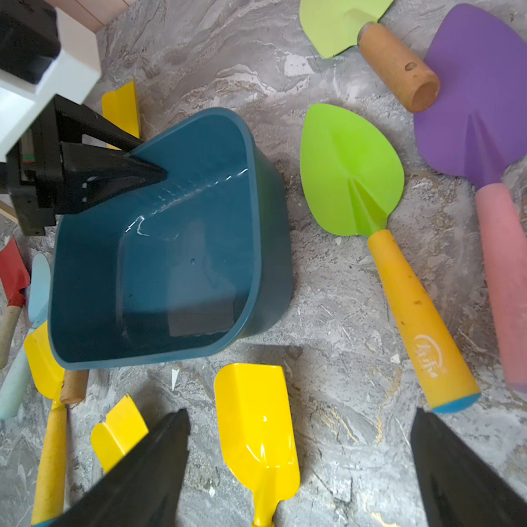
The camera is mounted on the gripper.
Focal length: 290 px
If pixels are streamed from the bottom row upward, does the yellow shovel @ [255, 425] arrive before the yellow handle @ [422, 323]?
yes

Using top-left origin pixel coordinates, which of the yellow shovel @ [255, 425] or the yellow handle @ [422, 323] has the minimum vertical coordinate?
the yellow handle

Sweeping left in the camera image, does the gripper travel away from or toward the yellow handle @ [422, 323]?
away from

